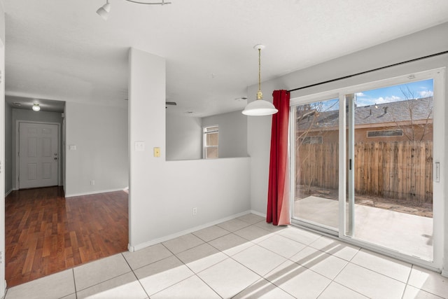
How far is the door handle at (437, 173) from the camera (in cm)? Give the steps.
Edge pixels: (437, 161), (437, 182)
Physical span ≈ 22.2 cm
Apparent span = 182 - 161 = 21 px
Focal length ≈ 210 px
Depth = focal length × physical span / apparent span = 210 × 22.2 / 21 = 222.0 cm
